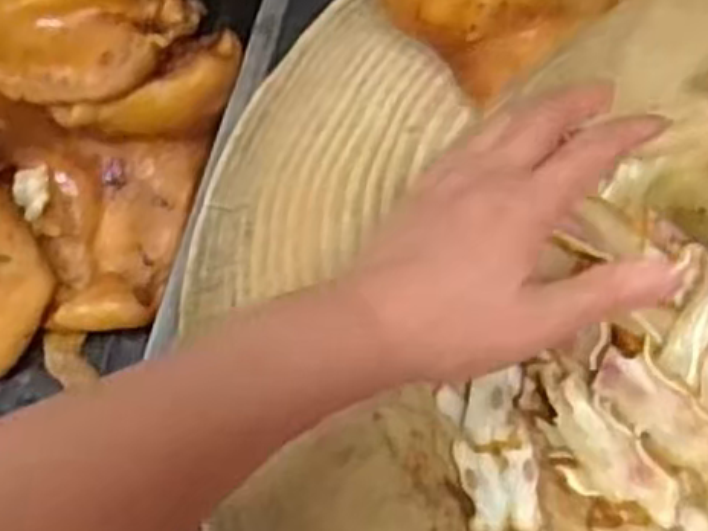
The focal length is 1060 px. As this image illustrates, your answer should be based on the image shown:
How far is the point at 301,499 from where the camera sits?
1.480 ft

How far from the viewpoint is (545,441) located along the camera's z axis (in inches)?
17.75

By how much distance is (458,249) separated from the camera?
403mm

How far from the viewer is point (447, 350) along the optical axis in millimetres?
392

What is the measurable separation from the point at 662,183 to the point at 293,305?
199mm

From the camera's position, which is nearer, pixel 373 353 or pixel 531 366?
pixel 373 353

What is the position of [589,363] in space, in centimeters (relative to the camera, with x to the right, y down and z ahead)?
(9.9, 4.1, 44.2)

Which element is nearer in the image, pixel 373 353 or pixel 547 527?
pixel 373 353

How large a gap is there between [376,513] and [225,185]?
16.1 cm

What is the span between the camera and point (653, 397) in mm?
431

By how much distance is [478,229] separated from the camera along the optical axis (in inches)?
15.99

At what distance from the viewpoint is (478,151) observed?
0.436 meters

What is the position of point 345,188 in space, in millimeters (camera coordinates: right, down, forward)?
(-3, -36, 493)

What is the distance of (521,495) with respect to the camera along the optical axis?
0.444 m

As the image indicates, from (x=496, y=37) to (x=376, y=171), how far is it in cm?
8.4

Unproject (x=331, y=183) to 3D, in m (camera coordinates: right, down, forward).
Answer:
(-0.009, -0.038, 0.494)

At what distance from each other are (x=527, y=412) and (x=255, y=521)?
12.0 centimetres

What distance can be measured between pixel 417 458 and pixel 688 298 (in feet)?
0.434

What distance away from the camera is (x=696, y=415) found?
429 mm

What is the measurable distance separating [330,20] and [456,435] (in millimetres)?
212

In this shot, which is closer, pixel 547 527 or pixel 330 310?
pixel 330 310
